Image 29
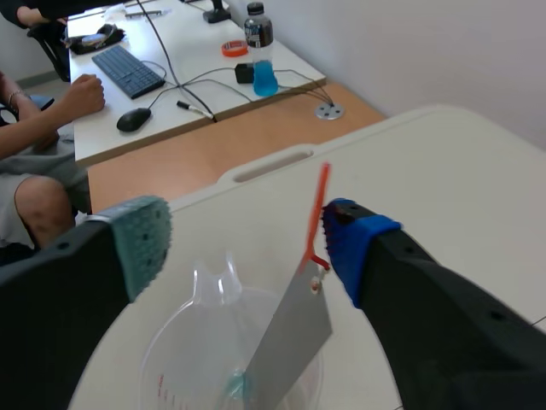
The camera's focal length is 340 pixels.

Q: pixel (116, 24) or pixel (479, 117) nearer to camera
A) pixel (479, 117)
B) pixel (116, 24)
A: A
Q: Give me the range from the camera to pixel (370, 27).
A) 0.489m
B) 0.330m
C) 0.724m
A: C
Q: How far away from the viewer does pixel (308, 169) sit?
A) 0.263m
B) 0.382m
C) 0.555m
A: B
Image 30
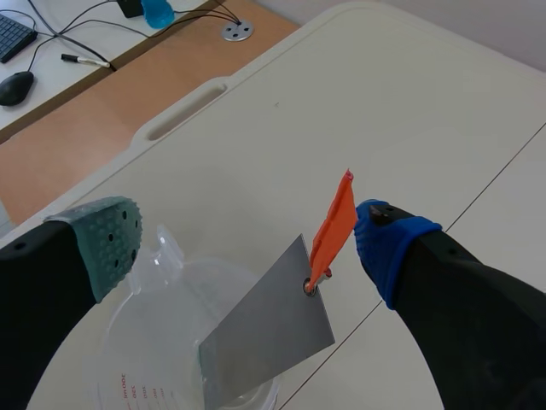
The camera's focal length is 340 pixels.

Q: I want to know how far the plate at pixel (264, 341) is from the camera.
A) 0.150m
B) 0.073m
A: A
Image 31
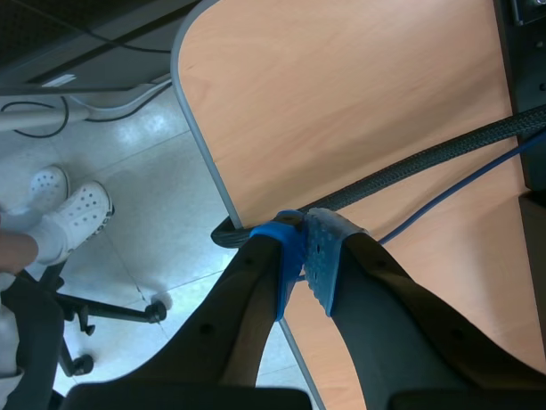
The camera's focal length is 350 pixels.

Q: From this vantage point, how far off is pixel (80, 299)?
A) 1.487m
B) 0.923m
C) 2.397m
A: B
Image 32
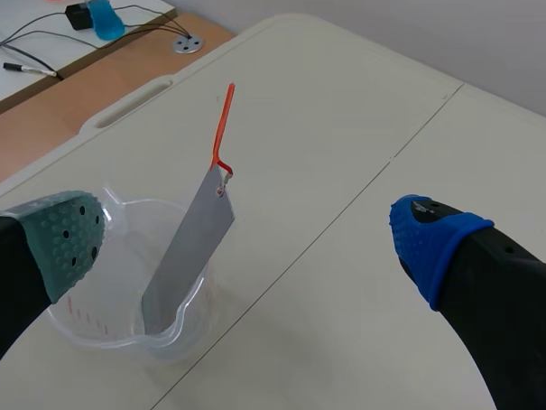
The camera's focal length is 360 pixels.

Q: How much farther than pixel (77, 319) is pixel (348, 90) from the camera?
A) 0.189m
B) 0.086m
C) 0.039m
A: A
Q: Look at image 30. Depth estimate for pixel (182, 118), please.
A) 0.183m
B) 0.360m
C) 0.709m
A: B
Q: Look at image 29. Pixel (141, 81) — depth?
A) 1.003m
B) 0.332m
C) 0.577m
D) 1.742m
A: A
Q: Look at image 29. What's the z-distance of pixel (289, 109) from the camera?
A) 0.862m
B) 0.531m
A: A
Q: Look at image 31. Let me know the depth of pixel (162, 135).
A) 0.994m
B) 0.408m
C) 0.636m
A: A
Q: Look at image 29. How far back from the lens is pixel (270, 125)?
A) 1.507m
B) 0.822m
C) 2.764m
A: B
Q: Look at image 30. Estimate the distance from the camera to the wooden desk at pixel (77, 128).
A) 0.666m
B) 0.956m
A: A
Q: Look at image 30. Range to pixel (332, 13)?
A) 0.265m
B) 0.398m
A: B
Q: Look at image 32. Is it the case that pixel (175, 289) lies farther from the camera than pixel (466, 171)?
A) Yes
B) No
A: B
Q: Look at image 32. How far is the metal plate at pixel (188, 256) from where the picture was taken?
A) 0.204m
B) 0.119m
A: A
